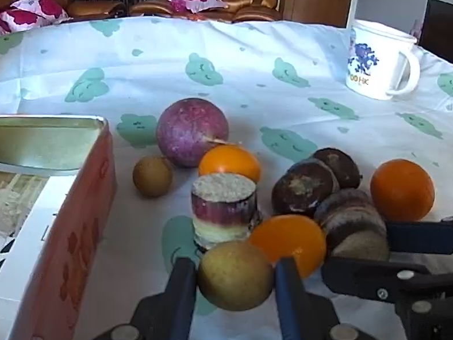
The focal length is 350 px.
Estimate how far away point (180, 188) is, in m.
0.234
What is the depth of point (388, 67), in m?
0.423
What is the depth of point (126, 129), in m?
0.296
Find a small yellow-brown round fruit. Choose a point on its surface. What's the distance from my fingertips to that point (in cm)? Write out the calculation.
Where the fingertips would meet: pixel (234, 271), depth ≈ 13.1 cm
Small yellow-brown round fruit: pixel (233, 274), depth ≈ 11.3 cm
Ahead = object depth - fingertip depth = 11.3 - 13.1 = -1.8 cm
Right of the fingertips ≈ 0.0 cm
Down from the fingertips ≈ -0.3 cm
Straight-line distance = √(ahead² + right² + down²) = √((-1.8)² + 0.0² + (-0.3)²) = 1.8 cm
